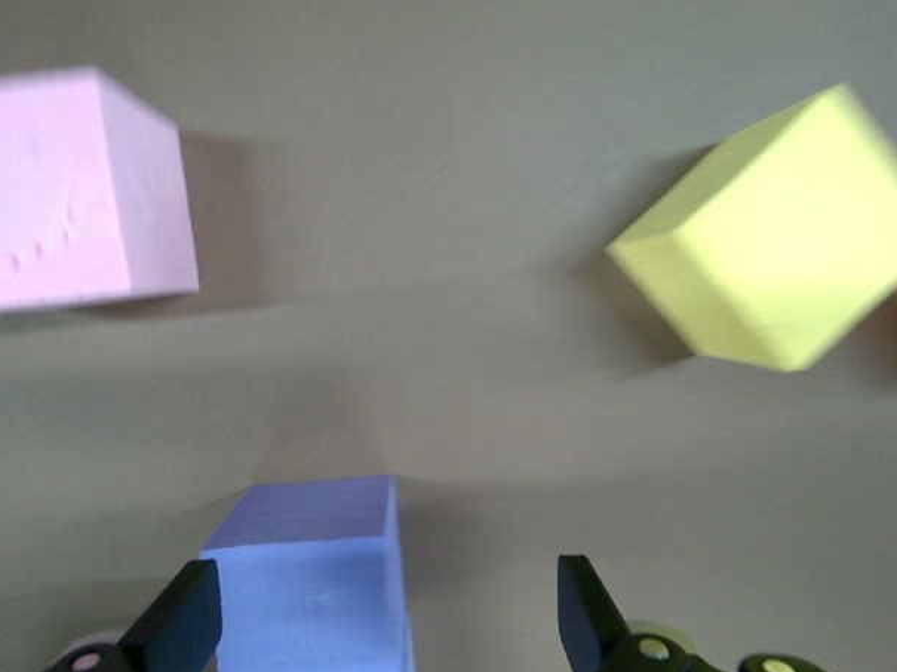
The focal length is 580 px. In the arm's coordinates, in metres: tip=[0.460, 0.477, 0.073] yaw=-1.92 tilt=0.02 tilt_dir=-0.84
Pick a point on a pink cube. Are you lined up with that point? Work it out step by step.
Pink cube: at (61, 193)
Going straight down, the gripper lands at: (391, 552)
Offset right in the picture ≈ -0.093 m
Offset up in the picture ≈ 0.109 m
Picture right, in the arm's axes = (cos(yaw), sin(yaw)) = (cos(-1.92), sin(-1.92)) = (-0.342, -0.940)
Picture up, in the arm's axes = (-sin(yaw), cos(yaw)) = (0.940, -0.342)
Move = offset right × picture right + offset up × picture up = -0.093 × (-0.342, -0.940) + 0.109 × (0.940, -0.342) = (0.134, 0.050) m
New position = tip + move = (0.460, 0.477) + (0.134, 0.050) = (0.594, 0.527) m
Distance to move = √(0.134² + 0.050²) = 0.143 m
Lined up (within 0.02 m)? 0.143 ≥ 0.02, so no
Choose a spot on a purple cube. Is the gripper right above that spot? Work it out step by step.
Purple cube: at (313, 603)
Going straight down, the gripper lands at: (391, 552)
Offset right in the picture ≈ -0.024 m
Offset up in the picture ≈ -0.014 m
Picture right, in the arm's axes = (cos(yaw), sin(yaw)) = (cos(-1.92), sin(-1.92)) = (-0.342, -0.940)
Picture up, in the arm's axes = (-sin(yaw), cos(yaw)) = (0.940, -0.342)
Move = offset right × picture right + offset up × picture up = -0.024 × (-0.342, -0.940) + (-0.014) × (0.940, -0.342) = (-0.005, 0.027) m
New position = tip + move = (0.460, 0.477) + (-0.005, 0.027) = (0.455, 0.504) m
Distance to move = √((-0.005)² + 0.027²) = 0.027 m
Lined up (within 0.02 m)? 0.027 ≥ 0.02, so no
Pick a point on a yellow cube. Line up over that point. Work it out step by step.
Yellow cube: at (765, 232)
Going straight down, the gripper lands at: (391, 552)
Offset right in the picture ≈ 0.115 m
Offset up in the picture ≈ 0.095 m
Picture right, in the arm's axes = (cos(yaw), sin(yaw)) = (cos(-1.92), sin(-1.92)) = (-0.342, -0.940)
Picture up, in the arm's axes = (-sin(yaw), cos(yaw)) = (0.940, -0.342)
Move = offset right × picture right + offset up × picture up = 0.115 × (-0.342, -0.940) + 0.095 × (0.940, -0.342) = (0.050, -0.141) m
New position = tip + move = (0.460, 0.477) + (0.050, -0.141) = (0.510, 0.336) m
Distance to move = √(0.050² + (-0.141)²) = 0.150 m
Lined up already (within 0.02 m)? 0.150 ≥ 0.02, so no
